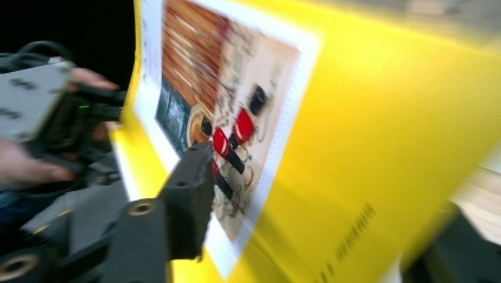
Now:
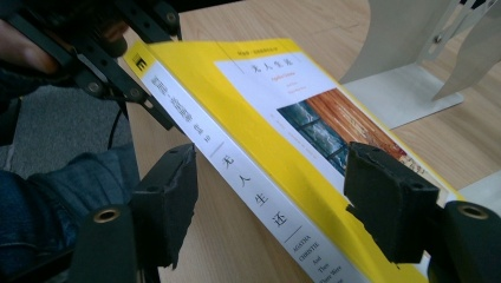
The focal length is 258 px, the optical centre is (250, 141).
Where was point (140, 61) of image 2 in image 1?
moved
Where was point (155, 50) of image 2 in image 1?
moved
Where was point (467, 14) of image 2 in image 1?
out of view
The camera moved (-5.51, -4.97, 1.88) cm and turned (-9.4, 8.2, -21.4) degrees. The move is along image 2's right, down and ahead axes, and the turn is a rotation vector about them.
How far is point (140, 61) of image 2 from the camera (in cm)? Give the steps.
Match in image 1: it moved, so can't triangulate
Depth: about 14.0 cm
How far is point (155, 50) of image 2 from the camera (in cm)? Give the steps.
Match in image 1: it moved, so can't triangulate
Depth: about 14.0 cm
